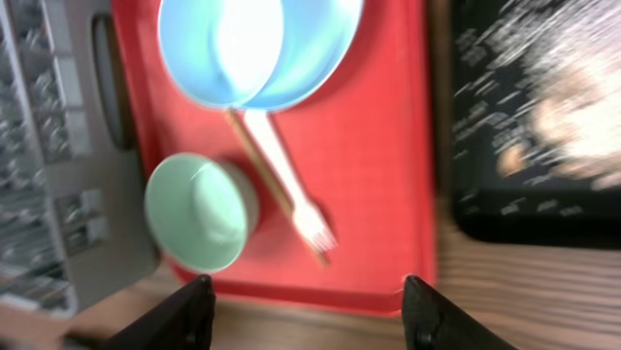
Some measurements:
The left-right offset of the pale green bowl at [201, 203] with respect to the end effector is 12.0 cm to the left.
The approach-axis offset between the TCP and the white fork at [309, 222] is 18.7 cm.
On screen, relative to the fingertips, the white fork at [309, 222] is higher.
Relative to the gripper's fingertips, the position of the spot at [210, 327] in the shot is lower.
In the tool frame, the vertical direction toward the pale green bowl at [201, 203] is down.
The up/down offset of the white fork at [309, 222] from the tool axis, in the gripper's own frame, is 9.8 cm down.
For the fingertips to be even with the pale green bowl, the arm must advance 23.3 cm.
